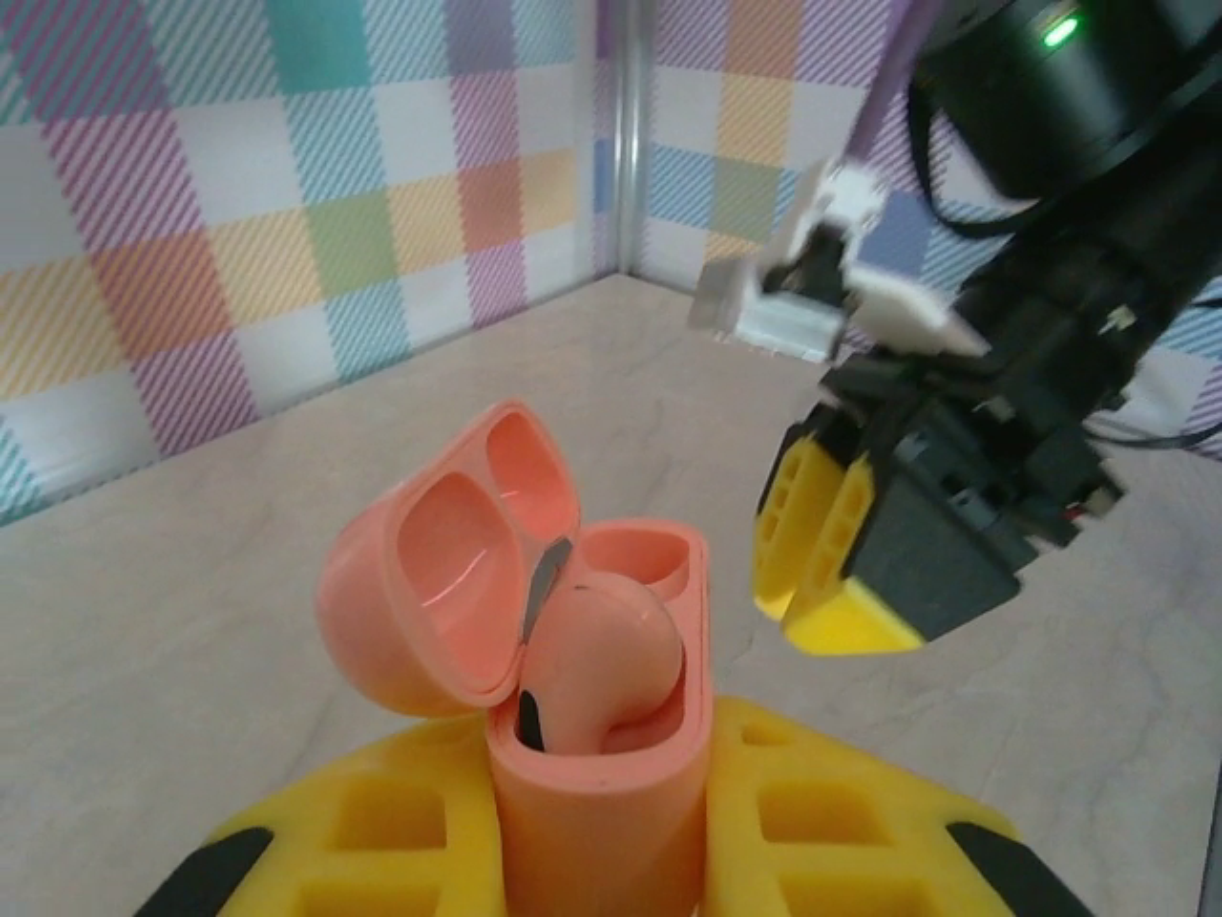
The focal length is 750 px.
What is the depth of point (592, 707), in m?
0.069
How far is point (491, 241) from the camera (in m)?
0.835
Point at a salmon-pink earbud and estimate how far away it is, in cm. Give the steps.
Location: (604, 650)
Edge pixels: (524, 663), (680, 663)
Span in the image = 680 - 524 = 156 px
Real span ≈ 1.5 cm
Depth = focal length · real span / span in the image = 750 · 1.5 / 156 = 7.2 cm
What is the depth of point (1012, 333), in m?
0.228
